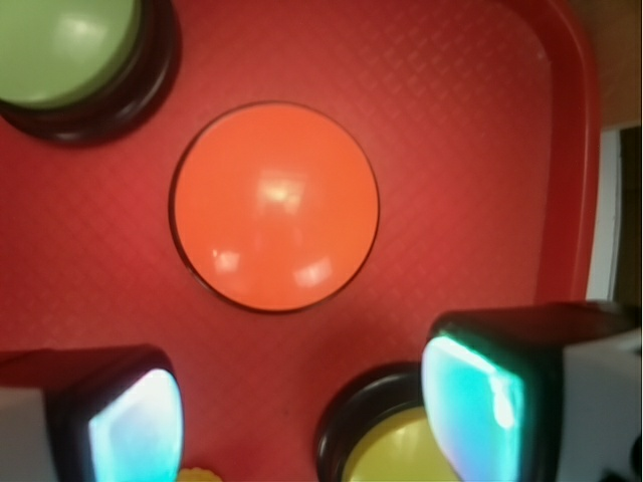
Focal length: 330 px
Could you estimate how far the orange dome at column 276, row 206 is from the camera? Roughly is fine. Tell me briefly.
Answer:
Somewhere near 12 centimetres.
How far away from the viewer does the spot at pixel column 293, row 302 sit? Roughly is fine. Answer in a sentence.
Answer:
The spot at pixel column 293, row 302 sits about 12 centimetres away.
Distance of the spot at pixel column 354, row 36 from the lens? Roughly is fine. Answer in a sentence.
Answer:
I'd estimate 15 centimetres.
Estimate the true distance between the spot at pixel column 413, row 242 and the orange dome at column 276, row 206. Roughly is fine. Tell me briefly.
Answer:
approx 8 centimetres
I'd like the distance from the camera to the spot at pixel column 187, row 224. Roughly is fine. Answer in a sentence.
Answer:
The depth is 12 centimetres.
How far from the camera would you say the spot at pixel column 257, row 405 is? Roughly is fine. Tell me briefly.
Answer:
Close to 16 centimetres.
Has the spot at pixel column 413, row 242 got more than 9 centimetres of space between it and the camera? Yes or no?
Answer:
yes
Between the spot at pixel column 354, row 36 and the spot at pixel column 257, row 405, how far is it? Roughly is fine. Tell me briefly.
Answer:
18 centimetres or so.
